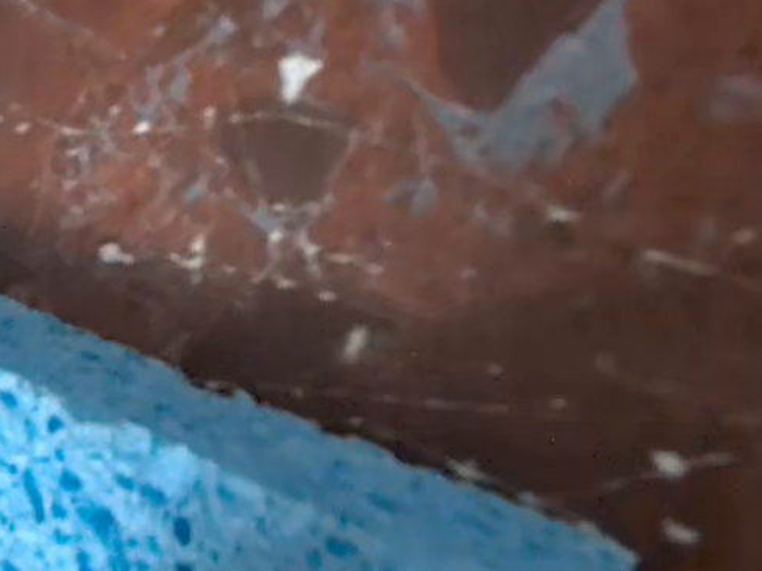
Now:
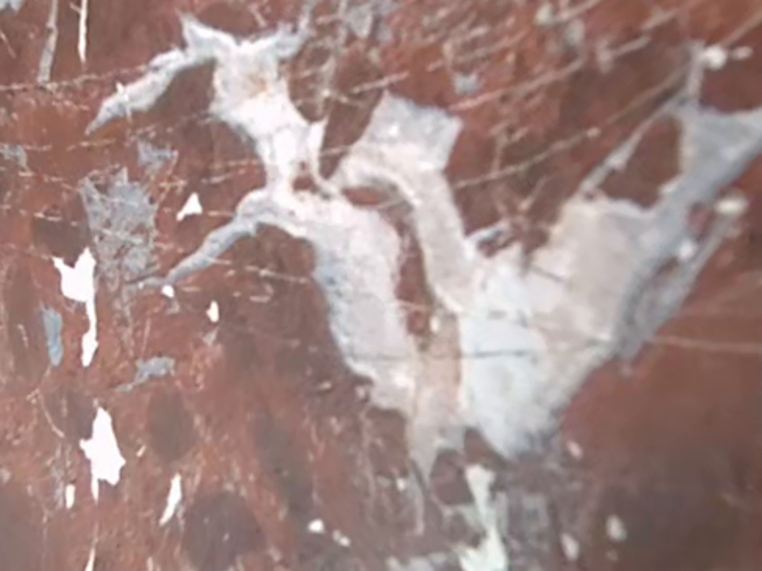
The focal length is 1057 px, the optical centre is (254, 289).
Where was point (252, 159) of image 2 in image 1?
out of view
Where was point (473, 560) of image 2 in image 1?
out of view
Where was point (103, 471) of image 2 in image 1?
out of view
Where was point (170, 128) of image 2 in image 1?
out of view
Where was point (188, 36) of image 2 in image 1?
out of view
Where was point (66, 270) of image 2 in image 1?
out of view
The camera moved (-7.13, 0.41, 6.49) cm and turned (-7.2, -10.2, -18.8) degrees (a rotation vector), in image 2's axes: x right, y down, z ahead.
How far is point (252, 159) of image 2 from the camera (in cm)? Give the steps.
Same point in image 1: out of view, so can't triangulate
Depth ≈ 13.5 cm
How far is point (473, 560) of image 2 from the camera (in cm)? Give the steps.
Same point in image 1: out of view, so can't triangulate
Depth ≈ 11.2 cm
